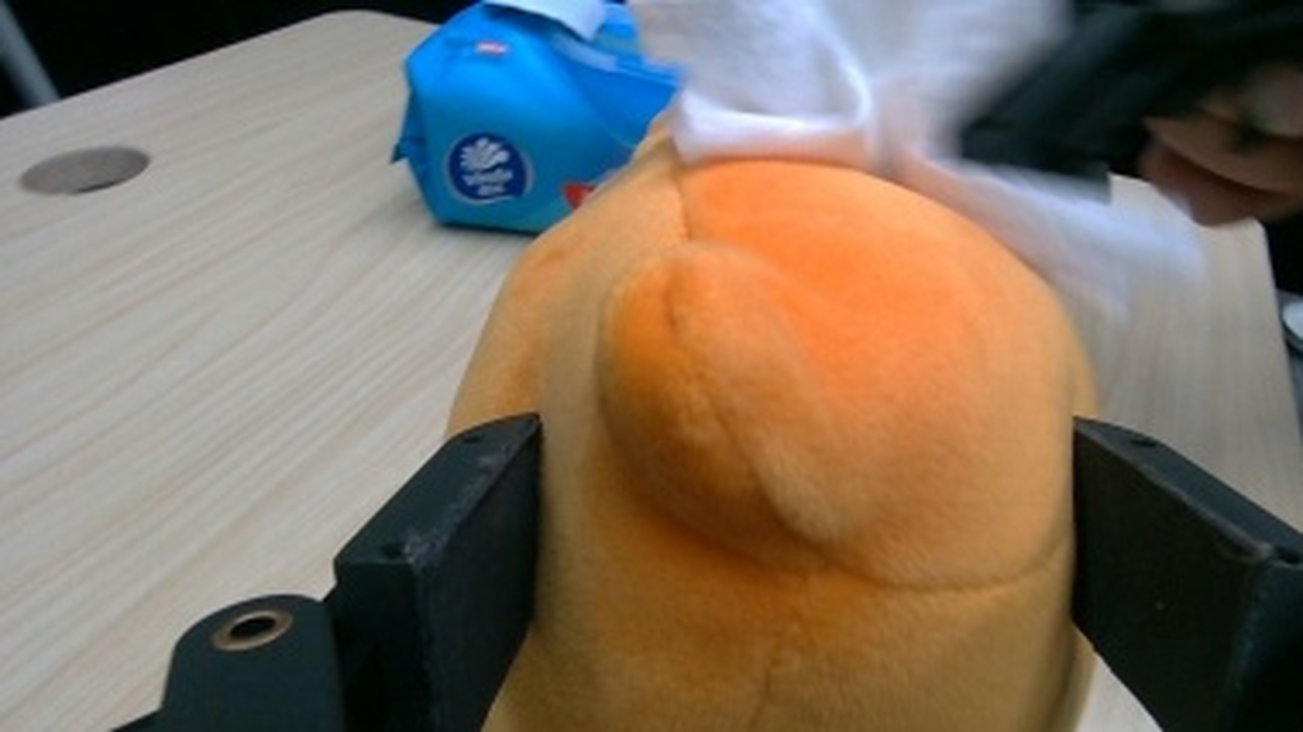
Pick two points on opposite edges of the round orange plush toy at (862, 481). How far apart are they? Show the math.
Real size ≈ 6.1 cm
Edge pixels: (544, 481), (1070, 481)
Apparent size = 1070 - 544 = 526 px
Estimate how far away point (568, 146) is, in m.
0.286
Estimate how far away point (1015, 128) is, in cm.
11.0
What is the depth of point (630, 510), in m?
0.079
